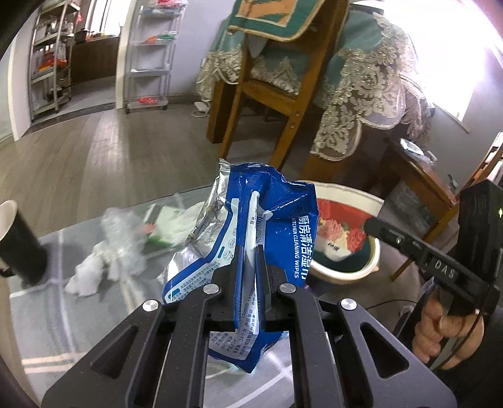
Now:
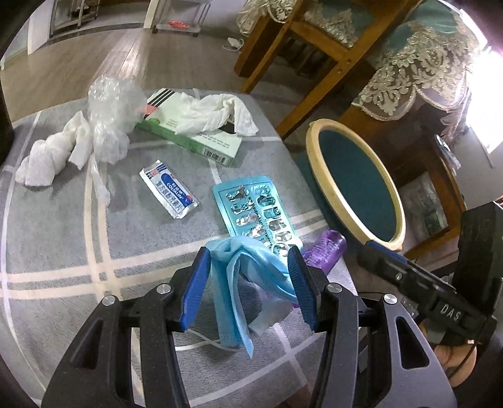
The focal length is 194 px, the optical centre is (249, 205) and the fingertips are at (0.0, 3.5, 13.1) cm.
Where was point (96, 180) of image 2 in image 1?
[131, 288]
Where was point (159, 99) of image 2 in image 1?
[153, 216]
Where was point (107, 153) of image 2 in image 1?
[133, 269]
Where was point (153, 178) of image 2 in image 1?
[167, 279]
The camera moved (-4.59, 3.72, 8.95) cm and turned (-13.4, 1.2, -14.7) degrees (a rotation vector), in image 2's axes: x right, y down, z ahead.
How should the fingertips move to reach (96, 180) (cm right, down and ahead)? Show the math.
Same point in image 1: (131, 288)
Lens distortion: too large to triangulate
Depth by eye ~ 11.9 cm
Right of the camera ~ -12.4 cm
Down from the camera ~ -2.0 cm
Offset = (right, down, depth) - fingertips = (-12.4, -2.0, 11.9) - (0.0, 3.5, 13.1) = (-12.4, -5.5, -1.2) cm
Between the fingers? no
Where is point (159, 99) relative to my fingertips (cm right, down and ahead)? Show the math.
Same point in image 1: (153, 216)
Lens distortion: too large to triangulate
Depth by eye ~ 18.5 cm
Right of the camera ~ -10.6 cm
Down from the camera ~ -12.4 cm
Offset = (right, down, depth) - fingertips = (-10.6, -12.4, 18.5) - (0.0, 3.5, 13.1) = (-10.6, -15.9, 5.4) cm
Between the fingers? no
